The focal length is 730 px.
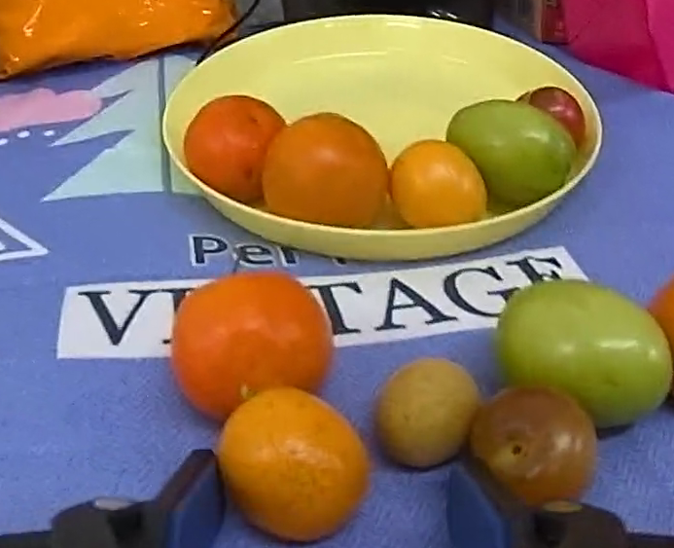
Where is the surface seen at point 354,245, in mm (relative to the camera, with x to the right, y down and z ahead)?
(6, -9, 235)

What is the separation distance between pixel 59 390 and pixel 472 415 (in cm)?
11.2

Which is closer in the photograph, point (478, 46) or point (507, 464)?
point (507, 464)

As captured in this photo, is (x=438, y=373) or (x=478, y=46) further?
(x=478, y=46)

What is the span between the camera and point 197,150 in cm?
26.2

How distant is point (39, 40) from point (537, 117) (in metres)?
0.29

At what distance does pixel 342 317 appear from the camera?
0.22 metres

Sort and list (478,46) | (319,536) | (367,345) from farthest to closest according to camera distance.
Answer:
(478,46) → (367,345) → (319,536)

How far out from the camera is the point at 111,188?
0.913 feet

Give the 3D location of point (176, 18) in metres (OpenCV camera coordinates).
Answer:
(-0.095, -0.152, 0.396)

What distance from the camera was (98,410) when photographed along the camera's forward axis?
0.18 metres

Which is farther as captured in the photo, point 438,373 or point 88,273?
point 88,273

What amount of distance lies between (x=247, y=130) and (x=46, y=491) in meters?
0.15

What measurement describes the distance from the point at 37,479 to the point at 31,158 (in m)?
0.19

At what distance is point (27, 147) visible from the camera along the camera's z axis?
313 millimetres

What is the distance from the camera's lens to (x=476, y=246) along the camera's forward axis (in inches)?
9.52

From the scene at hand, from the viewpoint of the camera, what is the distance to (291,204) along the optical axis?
0.803ft

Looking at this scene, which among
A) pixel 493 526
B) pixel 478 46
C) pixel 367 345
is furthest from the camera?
pixel 478 46

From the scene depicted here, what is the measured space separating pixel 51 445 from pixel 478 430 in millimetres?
108

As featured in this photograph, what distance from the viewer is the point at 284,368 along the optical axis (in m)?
0.17

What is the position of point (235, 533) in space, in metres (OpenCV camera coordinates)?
(-0.021, 0.055, 0.143)

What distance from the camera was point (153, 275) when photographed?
232 mm

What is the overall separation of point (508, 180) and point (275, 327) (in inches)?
4.87
